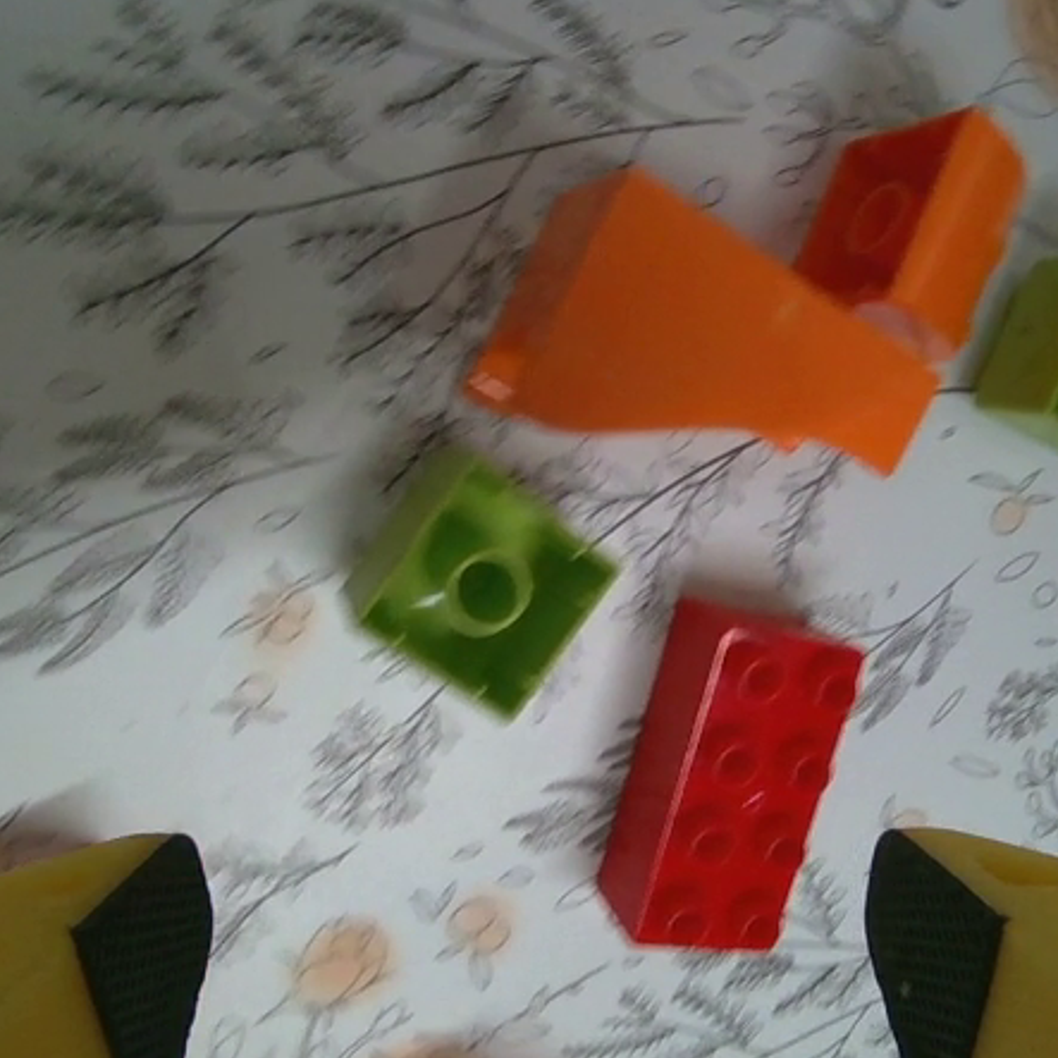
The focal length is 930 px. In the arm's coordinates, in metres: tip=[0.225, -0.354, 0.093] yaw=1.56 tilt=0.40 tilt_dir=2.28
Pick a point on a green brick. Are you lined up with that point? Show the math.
Green brick: at (476, 581)
Going straight down, the gripper lands at: (428, 696)
Gap right in the image ≈ 0.009 m
Gap up in the image ≈ 0.016 m
Image right, in the arm's axes = (cos(yaw), sin(yaw)) = (cos(1.56), sin(1.56)) = (0.011, 1.000)
Image up, in the arm's axes = (-sin(yaw), cos(yaw)) = (-1.000, 0.011)
Move = gap right × image right + gap up × image up = 0.009 × (0.011, 1.000) + 0.016 × (-1.000, 0.011) = (-0.016, 0.009) m
Goal = tip + move = (0.225, -0.354) + (-0.016, 0.009) = (0.209, -0.345) m
Length of the move = √((-0.016)² + 0.009²) = 0.018 m
Lined up (within 0.02 m)? 0.018 < 0.02, so yes
